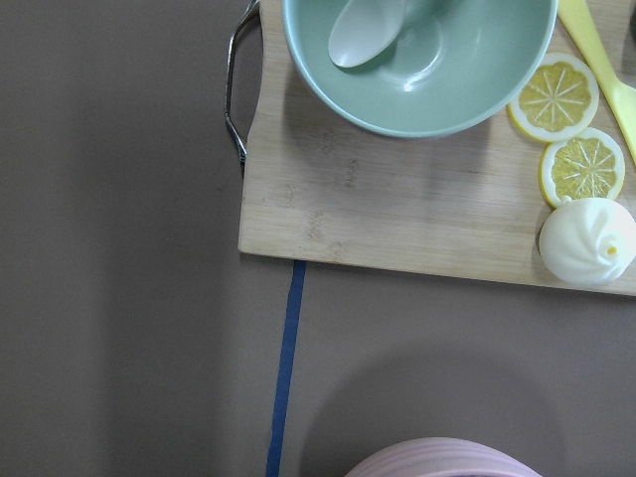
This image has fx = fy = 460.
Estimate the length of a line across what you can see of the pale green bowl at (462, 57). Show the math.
Real size ≈ 12.1 cm
Opposite edges: (297, 69), (535, 69)
Size in pixels = 535 - 297 = 238 px
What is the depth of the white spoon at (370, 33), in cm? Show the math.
Real size ≈ 3.9 cm
Opposite edges: (330, 33), (397, 33)
Size in pixels = 397 - 330 = 67 px
Depth = focal length × real size / size in pixels = 460 × 3.9 / 67 = 26.8 cm
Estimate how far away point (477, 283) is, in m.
0.33
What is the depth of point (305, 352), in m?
0.34
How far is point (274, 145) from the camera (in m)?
0.31
